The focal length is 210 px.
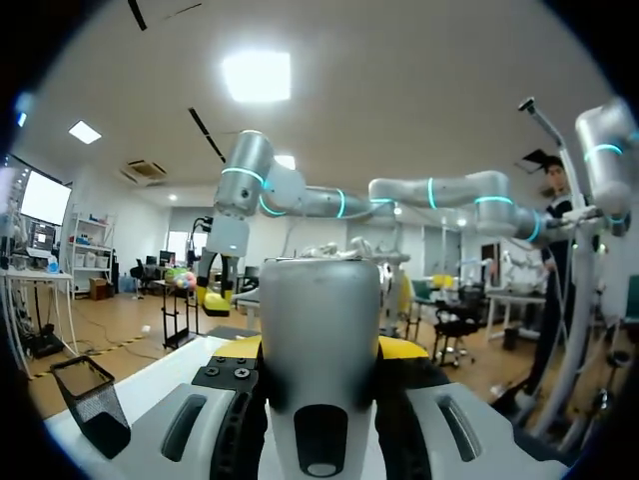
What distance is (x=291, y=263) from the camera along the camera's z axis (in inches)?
3.05

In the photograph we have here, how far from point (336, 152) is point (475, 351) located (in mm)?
3386

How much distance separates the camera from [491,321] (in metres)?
2.41

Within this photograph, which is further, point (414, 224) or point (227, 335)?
point (414, 224)

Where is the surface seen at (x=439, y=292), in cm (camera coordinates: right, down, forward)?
(248.2, 97.4, 400.3)

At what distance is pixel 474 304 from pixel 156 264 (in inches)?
257.12

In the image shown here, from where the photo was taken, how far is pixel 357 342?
75 millimetres

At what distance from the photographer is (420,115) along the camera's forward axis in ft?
5.93

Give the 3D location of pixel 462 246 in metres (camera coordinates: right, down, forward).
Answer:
(3.416, -0.018, 4.430)

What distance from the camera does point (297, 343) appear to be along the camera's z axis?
0.07 m

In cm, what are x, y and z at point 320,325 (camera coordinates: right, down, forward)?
(-0.1, 2.8, 7.2)

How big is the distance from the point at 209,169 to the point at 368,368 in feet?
13.24

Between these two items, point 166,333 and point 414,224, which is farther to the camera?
point 414,224

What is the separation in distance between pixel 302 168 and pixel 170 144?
7.205 ft

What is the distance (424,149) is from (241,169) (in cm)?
280.5

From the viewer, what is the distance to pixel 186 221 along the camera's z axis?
461.5 centimetres

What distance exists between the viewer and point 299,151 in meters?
2.81

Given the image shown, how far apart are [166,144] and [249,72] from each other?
192.2 centimetres

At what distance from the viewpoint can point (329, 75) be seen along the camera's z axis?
56.33 inches

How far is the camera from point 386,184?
0.68m

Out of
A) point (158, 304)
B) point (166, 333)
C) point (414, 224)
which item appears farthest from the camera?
point (414, 224)

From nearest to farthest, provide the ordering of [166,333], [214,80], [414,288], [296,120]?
[214,80]
[166,333]
[296,120]
[414,288]

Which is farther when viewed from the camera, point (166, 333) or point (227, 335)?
point (166, 333)
